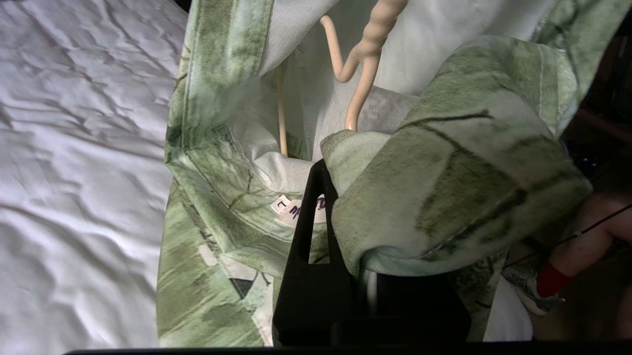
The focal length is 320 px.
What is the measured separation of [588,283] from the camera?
3.681 feet

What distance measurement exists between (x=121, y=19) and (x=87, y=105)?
0.311 meters

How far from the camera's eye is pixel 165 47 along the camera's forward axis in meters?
0.650

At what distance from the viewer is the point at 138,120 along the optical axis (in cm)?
48.6

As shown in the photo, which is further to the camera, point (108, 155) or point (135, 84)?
point (135, 84)

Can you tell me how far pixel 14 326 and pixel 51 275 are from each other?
0.048 meters

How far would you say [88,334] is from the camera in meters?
0.281

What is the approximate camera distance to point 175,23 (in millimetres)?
742

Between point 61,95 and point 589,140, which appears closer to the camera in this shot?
point 61,95

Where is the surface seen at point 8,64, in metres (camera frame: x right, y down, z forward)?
(-0.468, -0.176, 0.481)

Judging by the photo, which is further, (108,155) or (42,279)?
(108,155)

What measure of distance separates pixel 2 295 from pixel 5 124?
24.4cm

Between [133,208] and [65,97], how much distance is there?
23.9 centimetres

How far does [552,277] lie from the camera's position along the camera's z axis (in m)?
1.103

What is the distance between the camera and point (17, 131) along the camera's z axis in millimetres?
402

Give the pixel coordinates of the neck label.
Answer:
[291,209]

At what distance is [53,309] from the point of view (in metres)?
0.286

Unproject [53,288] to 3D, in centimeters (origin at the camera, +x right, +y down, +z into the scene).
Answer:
(-24.9, 10.3, 29.7)
